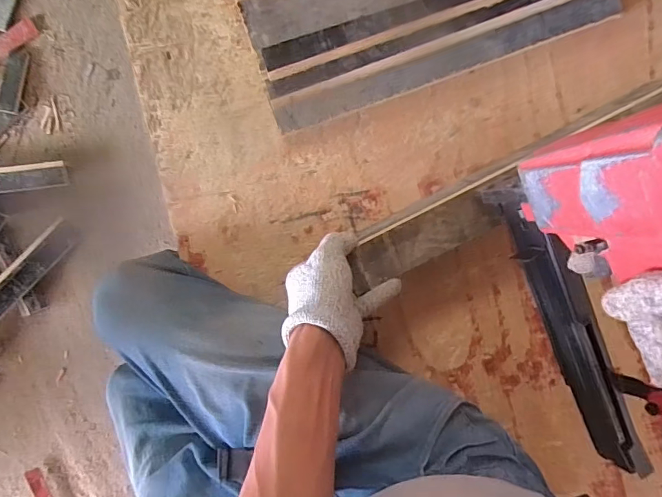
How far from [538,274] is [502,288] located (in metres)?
0.104

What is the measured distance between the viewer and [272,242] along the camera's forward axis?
1.640ft

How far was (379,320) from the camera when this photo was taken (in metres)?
0.506

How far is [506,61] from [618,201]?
0.883 feet

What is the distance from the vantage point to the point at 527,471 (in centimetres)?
37.6

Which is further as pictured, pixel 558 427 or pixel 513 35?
pixel 558 427

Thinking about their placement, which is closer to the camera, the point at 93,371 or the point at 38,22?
the point at 38,22

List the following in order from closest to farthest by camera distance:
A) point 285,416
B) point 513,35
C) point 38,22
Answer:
1. point 285,416
2. point 513,35
3. point 38,22

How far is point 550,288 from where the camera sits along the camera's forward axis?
39.2 centimetres

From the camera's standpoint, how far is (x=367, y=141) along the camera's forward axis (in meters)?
0.482

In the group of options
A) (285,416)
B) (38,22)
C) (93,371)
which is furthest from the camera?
(93,371)

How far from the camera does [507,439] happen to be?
39.2 centimetres

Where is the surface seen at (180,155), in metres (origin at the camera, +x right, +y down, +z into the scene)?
(-0.173, -0.106, 0.489)

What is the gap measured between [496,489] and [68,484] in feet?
4.596

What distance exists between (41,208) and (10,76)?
33.5cm

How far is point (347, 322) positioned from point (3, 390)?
52.70 inches

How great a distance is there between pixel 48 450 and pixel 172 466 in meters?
1.038

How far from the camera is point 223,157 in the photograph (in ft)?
1.606

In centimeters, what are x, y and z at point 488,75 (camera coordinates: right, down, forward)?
(16.4, -18.1, 46.1)

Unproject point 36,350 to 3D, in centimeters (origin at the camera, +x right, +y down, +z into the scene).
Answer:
(-84.3, 29.2, 119.9)

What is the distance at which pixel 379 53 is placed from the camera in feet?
1.443

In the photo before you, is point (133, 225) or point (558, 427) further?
point (133, 225)

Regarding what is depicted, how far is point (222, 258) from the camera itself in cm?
50.6
